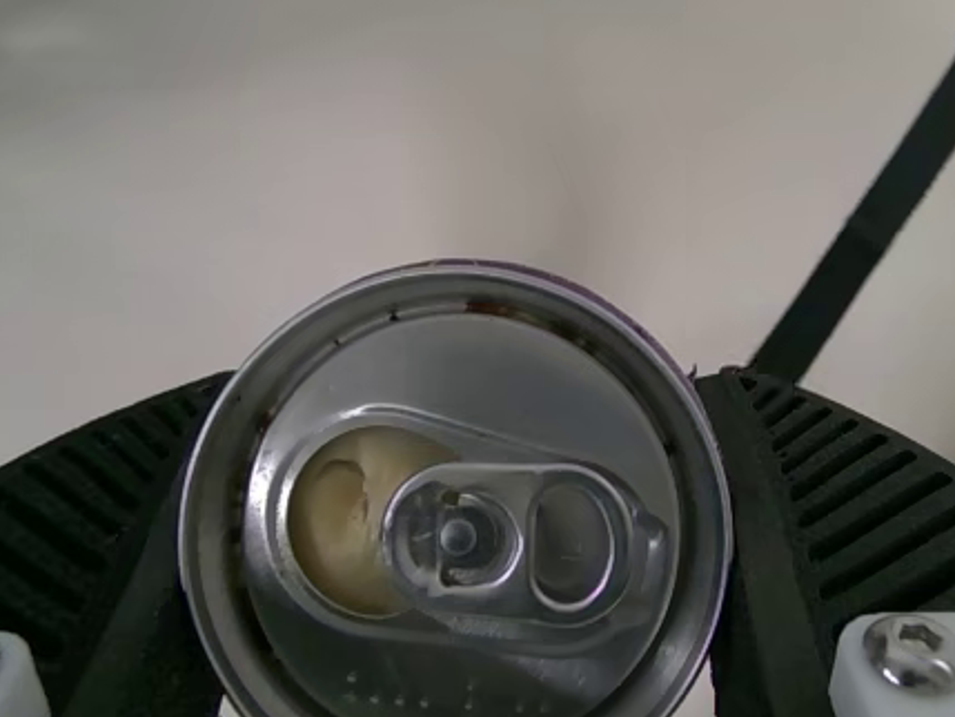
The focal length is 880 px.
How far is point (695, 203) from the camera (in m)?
0.318
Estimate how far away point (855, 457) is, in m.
0.095
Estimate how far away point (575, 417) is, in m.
0.089
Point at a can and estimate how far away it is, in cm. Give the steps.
Position in the image: (457, 526)
Opposite edges: (204, 640), (713, 437)
Size in pixels = √((713 − 204)² + (640 − 437)²) = 548 px
Physical size ≈ 5.3 cm
Depth = focal length × physical size ÷ size in pixels = 880 × 5.3 ÷ 548 = 8.5 cm
